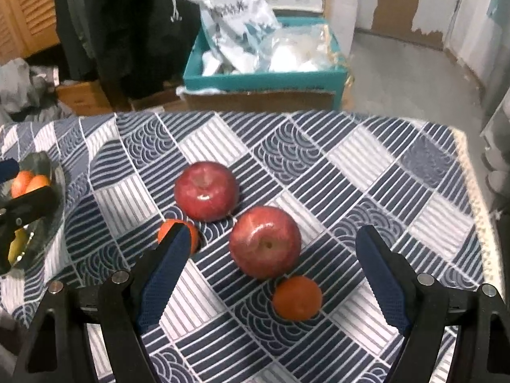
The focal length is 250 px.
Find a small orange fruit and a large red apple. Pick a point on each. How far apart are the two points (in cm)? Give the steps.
Small orange fruit: at (297, 299), depth ≈ 20.4 cm
Large red apple: at (266, 237), depth ≈ 22.2 cm
Gap in the image plane ≈ 6.4 cm
Depth gap = 22.2 − 20.4 = 1.8 cm
Distance = √(gap in the image plane² + depth gap²) = √(6.4² + 1.8²) = 6.6 cm
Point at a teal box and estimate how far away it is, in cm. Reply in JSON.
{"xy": [326, 80], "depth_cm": 49.2}
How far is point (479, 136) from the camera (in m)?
0.873
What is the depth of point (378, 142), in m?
0.333
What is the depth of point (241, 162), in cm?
33.4
